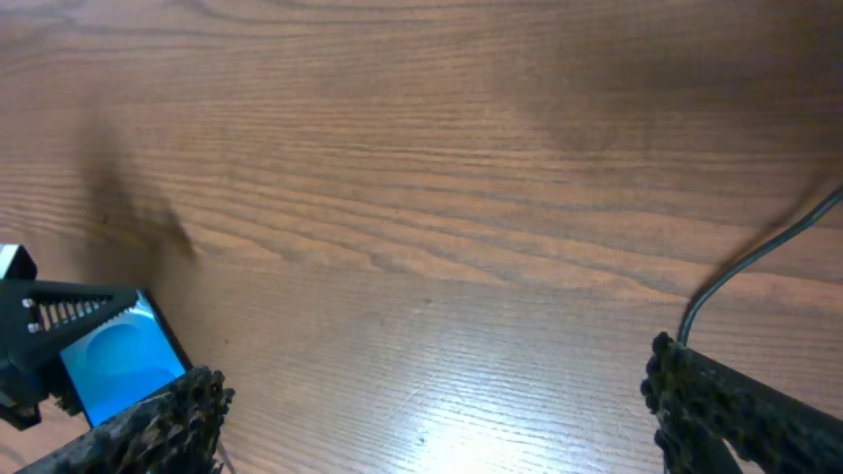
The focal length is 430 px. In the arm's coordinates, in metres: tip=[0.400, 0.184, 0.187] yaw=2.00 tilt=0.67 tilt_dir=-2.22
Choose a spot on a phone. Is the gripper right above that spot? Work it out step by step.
Phone: at (124, 361)
Going straight down, the gripper lands at: (526, 333)
Error right in the picture ≈ -0.324 m
Error up in the picture ≈ -0.032 m
Picture right, in the arm's axes = (cos(yaw), sin(yaw)) = (cos(2.00), sin(2.00)) = (-0.416, 0.909)
Picture up, in the arm's axes = (-sin(yaw), cos(yaw)) = (-0.909, -0.416)
Move = error right × picture right + error up × picture up = -0.324 × (-0.416, 0.909) + (-0.032) × (-0.909, -0.416) = (0.164, -0.281) m
New position = tip + move = (0.400, 0.184) + (0.164, -0.281) = (0.564, -0.097) m
Distance to move = √(0.164² + (-0.281)²) = 0.325 m
Lined up (within 0.02 m)? 0.325 ≥ 0.02, so no
